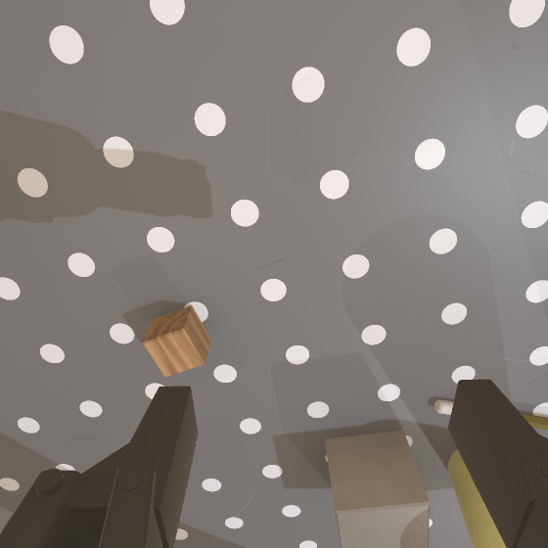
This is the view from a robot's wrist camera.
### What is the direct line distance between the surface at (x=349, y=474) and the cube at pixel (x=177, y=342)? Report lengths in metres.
0.131 metres

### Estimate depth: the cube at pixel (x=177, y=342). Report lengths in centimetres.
20.4 centimetres

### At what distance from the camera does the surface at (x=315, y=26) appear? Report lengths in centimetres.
16.5 centimetres

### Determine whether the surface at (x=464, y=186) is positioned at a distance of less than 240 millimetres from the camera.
yes

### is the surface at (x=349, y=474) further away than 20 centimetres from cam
yes

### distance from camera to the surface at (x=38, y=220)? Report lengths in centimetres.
20.1 centimetres

